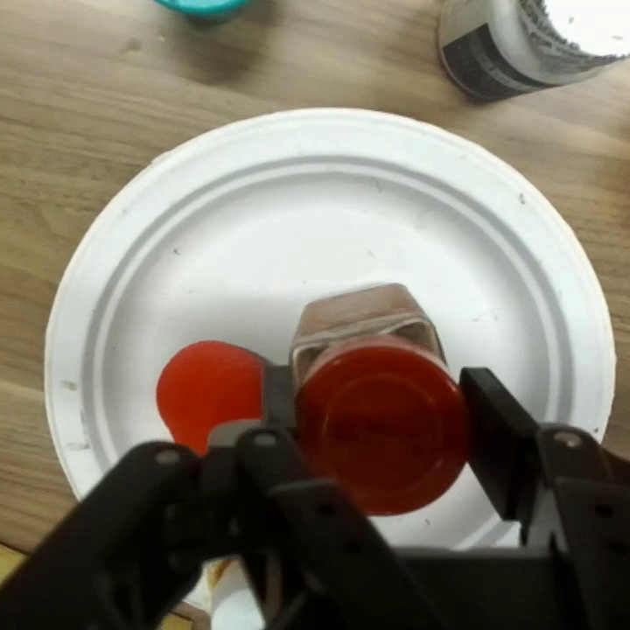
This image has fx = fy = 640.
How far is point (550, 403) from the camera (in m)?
0.255
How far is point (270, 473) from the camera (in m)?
0.113
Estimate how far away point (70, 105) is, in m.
0.242
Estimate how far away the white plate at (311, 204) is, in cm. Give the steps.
Actual size: about 19.9 cm
Opposite edges: (51, 318), (586, 258)
Size in the image = sqrt((586 - 51)^2 + (318 - 258)^2) = 538 px
Depth = focal length * actual size / size in the image = 640 * 19.9 / 538 = 23.7 cm
